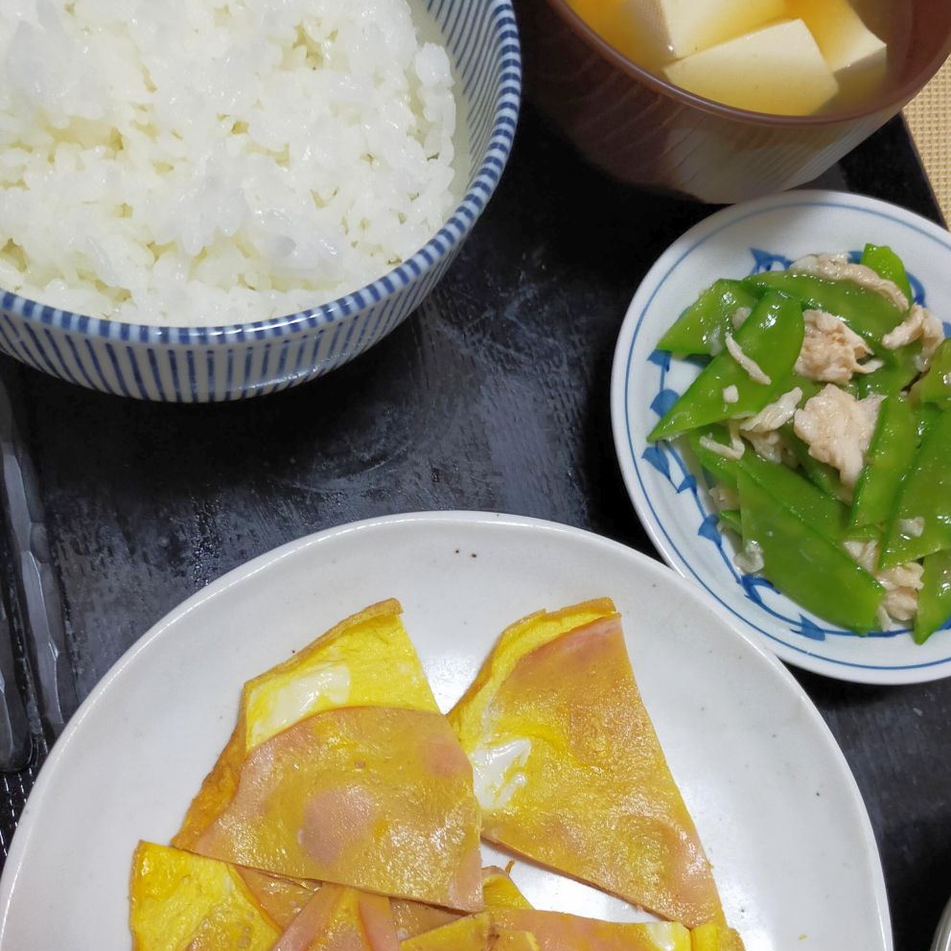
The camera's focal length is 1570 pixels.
greater camera distance (the tofu cube in soup near (761, 71), pixel (147, 300))	The tofu cube in soup near (761, 71)
greater camera distance (pixel (229, 917), the snow pea pod near (935, 488))	The snow pea pod near (935, 488)
greater camera distance (pixel (904, 391), pixel (132, 905))	Pixel (904, 391)
line length pixel (904, 391) to the snow pea pod near (935, 488)	1.2 inches
distance pixel (229, 917) to the tofu cube in soup near (761, 71)	8.8 inches
measured distance pixel (132, 905) to pixel (147, 300)	4.7 inches
